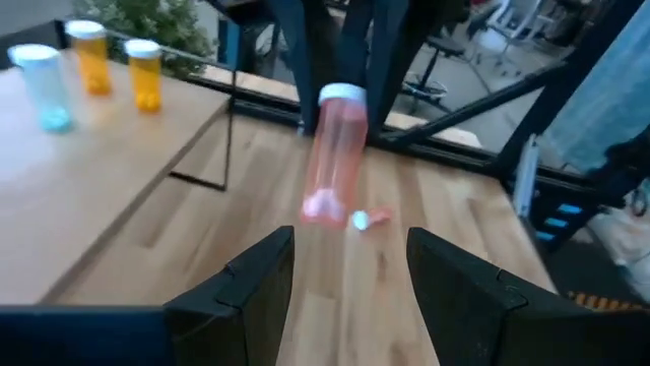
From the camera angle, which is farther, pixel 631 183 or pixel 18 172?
pixel 631 183

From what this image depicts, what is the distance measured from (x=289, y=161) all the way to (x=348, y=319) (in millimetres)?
289

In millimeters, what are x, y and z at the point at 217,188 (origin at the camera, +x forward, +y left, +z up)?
(473, 157, -4)

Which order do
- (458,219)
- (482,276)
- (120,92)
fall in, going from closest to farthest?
1. (482,276)
2. (120,92)
3. (458,219)

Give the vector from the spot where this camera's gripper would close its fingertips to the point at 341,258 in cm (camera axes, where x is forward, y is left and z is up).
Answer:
(32.0, -0.9, -7.6)

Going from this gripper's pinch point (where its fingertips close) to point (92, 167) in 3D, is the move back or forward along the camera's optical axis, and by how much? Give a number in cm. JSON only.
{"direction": "forward", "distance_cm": 13.9}

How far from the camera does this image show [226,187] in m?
0.480

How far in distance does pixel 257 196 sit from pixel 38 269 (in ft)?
1.003

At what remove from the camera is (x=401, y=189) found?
1.891 feet

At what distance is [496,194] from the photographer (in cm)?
63.7

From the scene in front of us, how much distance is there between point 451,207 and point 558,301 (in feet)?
1.763

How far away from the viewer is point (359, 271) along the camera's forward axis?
41.9 centimetres

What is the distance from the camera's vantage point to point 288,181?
20.57 inches

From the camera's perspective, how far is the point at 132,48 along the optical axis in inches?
11.19

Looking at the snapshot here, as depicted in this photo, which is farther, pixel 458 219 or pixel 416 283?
pixel 458 219

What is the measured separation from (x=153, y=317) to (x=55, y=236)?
223 millimetres

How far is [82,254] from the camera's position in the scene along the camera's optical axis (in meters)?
0.196

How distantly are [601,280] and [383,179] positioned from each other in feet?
6.370

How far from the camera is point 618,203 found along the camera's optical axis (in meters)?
0.671

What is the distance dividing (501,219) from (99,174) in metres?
0.589

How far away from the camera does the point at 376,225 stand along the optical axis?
1.616 feet

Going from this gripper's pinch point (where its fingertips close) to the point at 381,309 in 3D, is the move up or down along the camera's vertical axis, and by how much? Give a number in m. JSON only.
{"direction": "down", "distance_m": 0.126}

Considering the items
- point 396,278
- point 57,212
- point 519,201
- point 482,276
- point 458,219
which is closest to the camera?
point 482,276

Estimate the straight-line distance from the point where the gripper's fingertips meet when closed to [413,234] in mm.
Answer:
19

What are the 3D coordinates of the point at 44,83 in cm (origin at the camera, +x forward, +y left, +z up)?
(24.0, 20.9, 7.5)

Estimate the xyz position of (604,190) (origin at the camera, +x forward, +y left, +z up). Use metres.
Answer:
(0.661, -0.565, -0.010)
